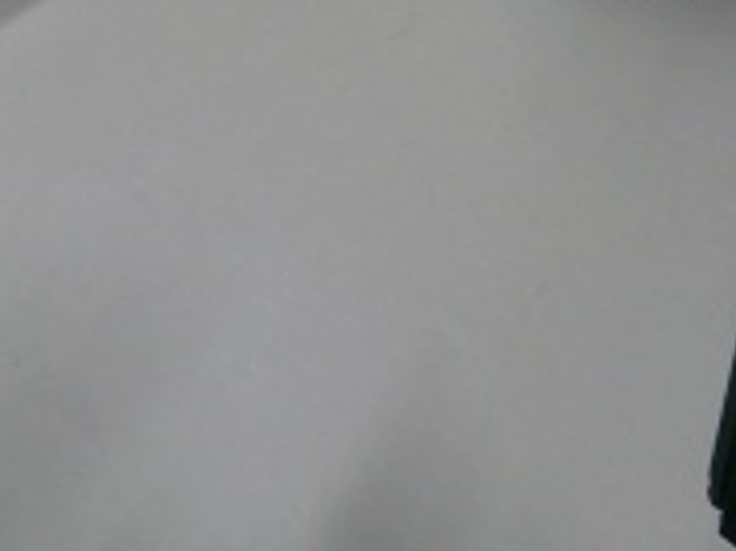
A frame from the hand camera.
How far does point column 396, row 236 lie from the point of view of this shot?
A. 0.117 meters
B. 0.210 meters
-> B
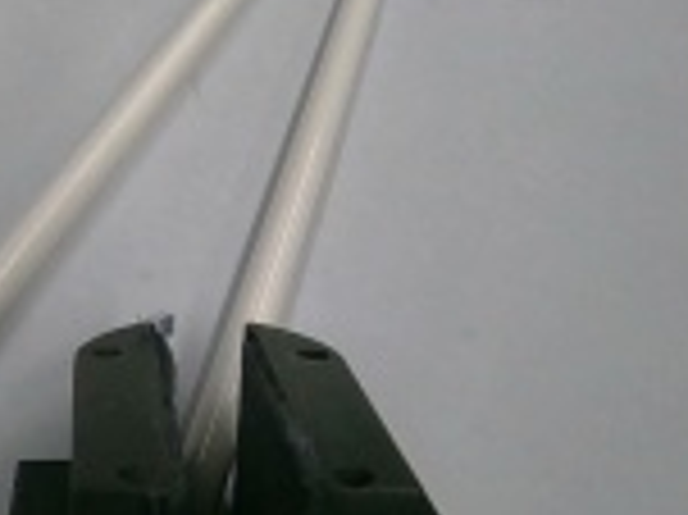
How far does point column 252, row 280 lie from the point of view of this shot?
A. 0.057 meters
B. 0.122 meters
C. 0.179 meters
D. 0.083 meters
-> B
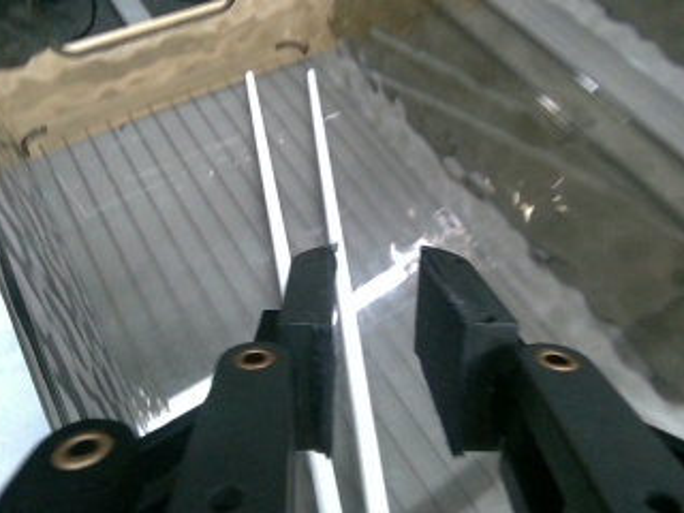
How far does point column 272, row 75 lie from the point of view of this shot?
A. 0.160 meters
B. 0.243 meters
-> B
